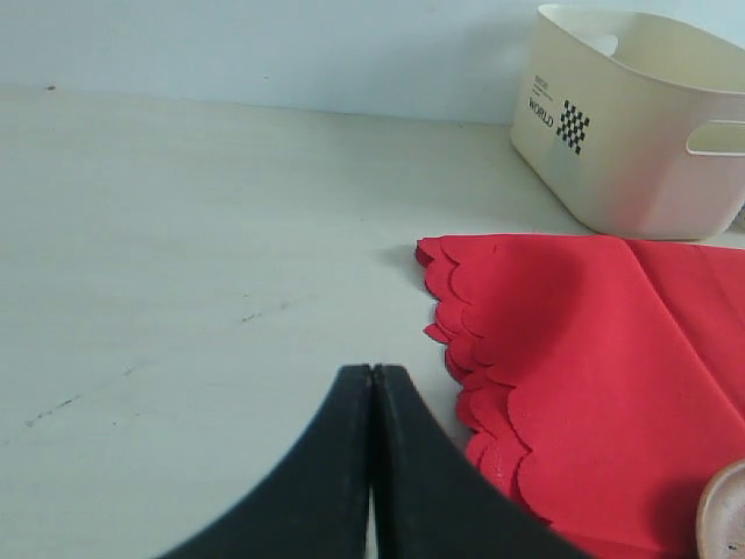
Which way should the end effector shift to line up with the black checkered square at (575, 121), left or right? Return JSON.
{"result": "right"}

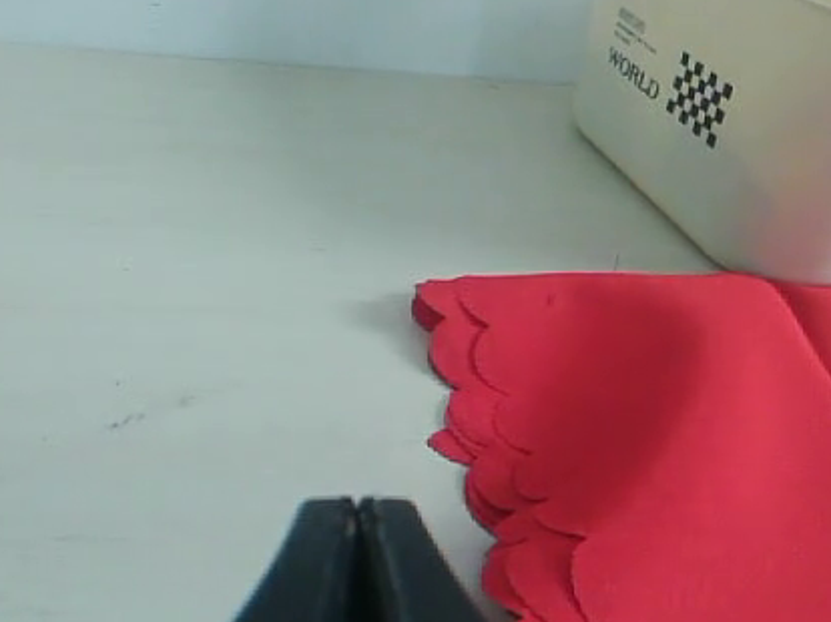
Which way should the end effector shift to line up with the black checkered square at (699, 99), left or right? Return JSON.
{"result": "right"}

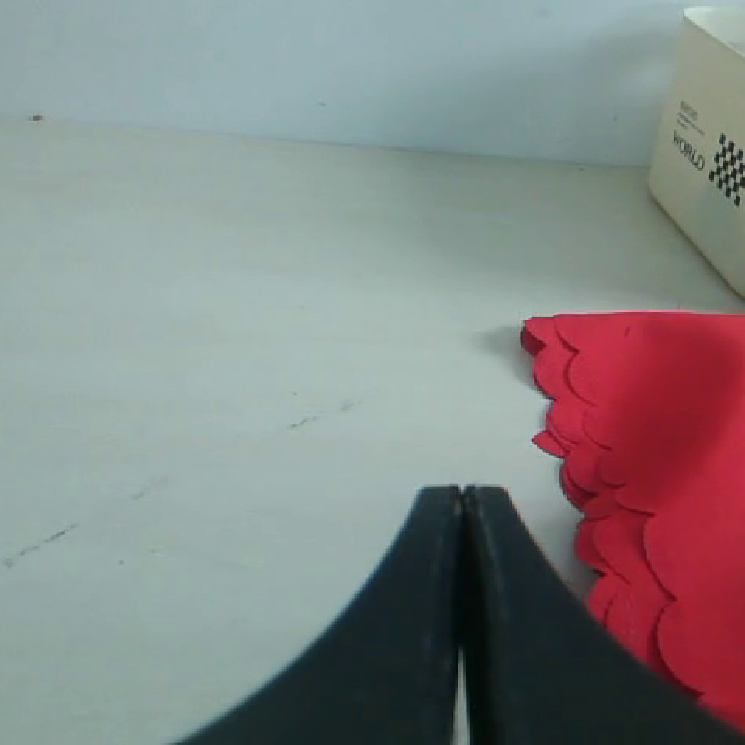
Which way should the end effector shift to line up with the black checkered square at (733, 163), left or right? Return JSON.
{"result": "right"}

